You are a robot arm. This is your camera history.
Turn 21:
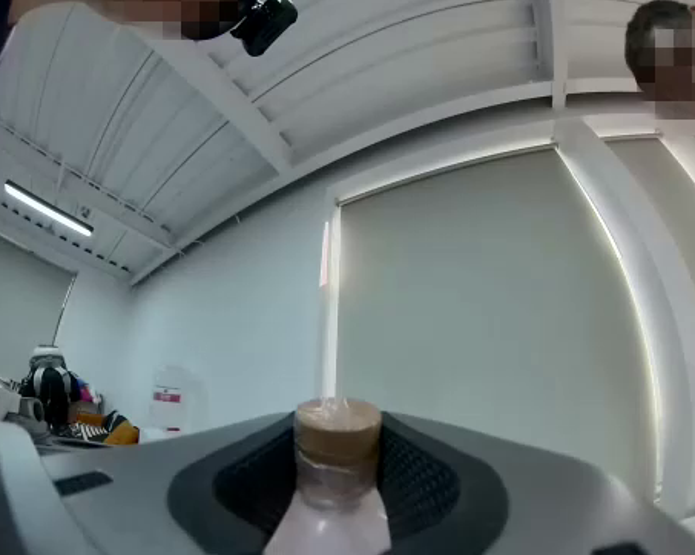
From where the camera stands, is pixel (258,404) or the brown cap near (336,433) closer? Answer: The brown cap near (336,433).
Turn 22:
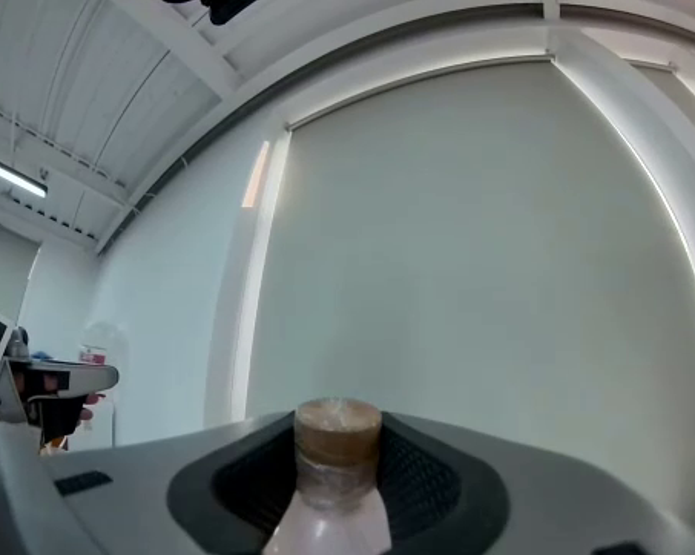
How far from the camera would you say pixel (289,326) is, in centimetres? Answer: 77.1 centimeters.
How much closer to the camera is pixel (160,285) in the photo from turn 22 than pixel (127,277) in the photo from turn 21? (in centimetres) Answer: 224.5 centimeters.
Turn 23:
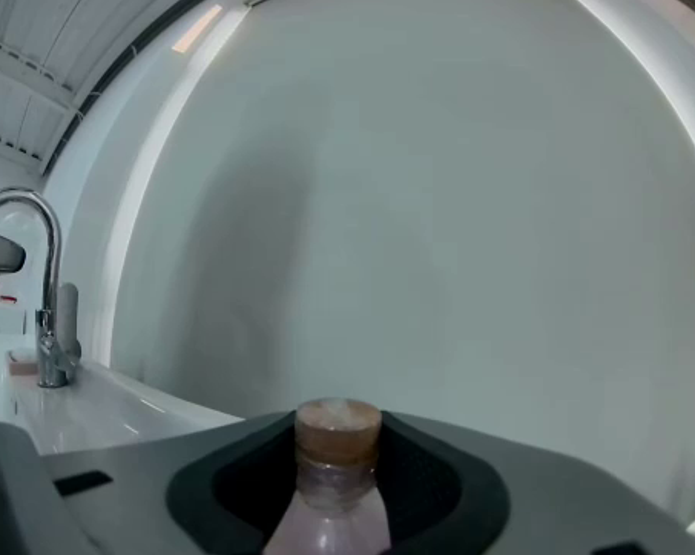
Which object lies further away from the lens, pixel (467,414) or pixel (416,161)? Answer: Pixel (416,161).
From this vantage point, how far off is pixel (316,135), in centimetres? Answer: 37.5 centimeters.
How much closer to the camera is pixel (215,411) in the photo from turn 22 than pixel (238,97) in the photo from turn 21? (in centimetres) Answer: 56.2 centimeters.
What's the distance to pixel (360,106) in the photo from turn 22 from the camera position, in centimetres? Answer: 111.8 centimeters.
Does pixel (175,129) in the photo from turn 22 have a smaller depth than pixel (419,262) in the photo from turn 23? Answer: No.
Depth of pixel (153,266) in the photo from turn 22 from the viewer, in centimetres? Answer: 120.6 centimeters.
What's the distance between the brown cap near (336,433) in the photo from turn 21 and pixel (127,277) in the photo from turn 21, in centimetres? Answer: 518.4 centimeters.
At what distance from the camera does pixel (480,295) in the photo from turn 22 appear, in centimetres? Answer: 56.1 centimeters.
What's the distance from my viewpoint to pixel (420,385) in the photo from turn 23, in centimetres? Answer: 24.7 centimeters.
